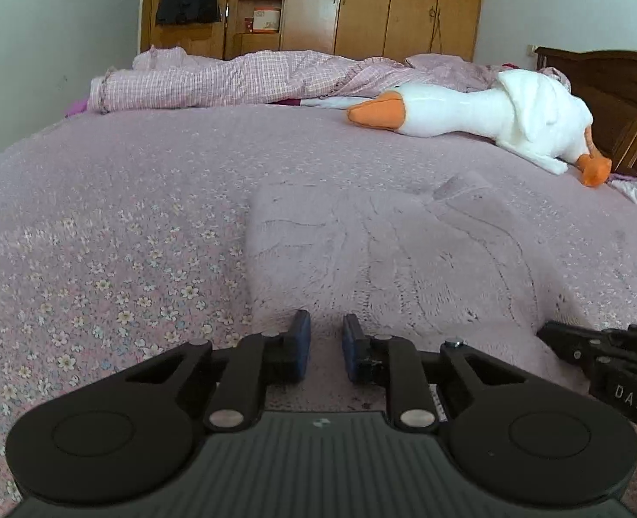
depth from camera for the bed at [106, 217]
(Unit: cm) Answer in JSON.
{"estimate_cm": 27}
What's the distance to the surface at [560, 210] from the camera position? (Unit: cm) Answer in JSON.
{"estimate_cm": 42}
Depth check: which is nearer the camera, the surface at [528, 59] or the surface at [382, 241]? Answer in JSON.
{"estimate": "surface at [382, 241]"}
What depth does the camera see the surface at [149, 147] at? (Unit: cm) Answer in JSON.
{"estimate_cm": 44}
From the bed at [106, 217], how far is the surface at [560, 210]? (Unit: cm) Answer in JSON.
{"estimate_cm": 62}
